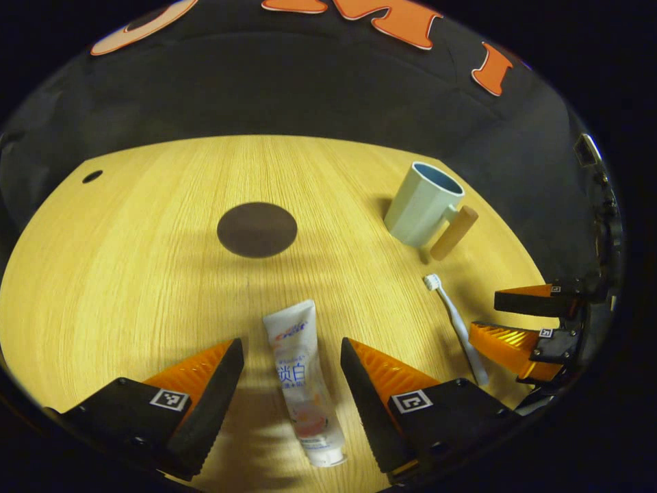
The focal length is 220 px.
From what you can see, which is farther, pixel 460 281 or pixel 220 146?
pixel 220 146

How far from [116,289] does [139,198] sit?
0.555 ft

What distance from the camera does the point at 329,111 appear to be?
0.390m

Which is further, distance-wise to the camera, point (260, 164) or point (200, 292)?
point (260, 164)

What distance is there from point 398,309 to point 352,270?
66 mm

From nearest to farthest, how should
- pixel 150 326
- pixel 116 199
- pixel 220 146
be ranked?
pixel 150 326
pixel 116 199
pixel 220 146

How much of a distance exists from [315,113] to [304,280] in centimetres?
40.5

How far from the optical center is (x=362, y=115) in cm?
41.4

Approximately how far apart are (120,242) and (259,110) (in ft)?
1.229

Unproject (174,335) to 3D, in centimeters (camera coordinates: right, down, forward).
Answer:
(-12.3, 8.4, 13.3)

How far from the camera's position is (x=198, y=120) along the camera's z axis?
1.047 feet

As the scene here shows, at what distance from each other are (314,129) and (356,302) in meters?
0.428

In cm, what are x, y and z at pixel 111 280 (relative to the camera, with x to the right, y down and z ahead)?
(-22.1, 3.9, 13.9)

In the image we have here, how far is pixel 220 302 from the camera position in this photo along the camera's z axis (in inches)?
6.48

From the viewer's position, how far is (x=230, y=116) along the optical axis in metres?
0.338

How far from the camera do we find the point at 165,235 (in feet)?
0.634

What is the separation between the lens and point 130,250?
0.168 metres

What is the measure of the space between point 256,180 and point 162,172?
173 millimetres

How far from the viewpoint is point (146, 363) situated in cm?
10.6

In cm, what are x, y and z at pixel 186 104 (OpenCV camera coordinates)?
(-25.7, -32.4, 27.1)

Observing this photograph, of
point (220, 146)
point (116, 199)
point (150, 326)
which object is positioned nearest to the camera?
point (150, 326)

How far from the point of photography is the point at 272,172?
0.314 metres

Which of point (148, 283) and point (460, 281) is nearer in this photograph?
point (148, 283)
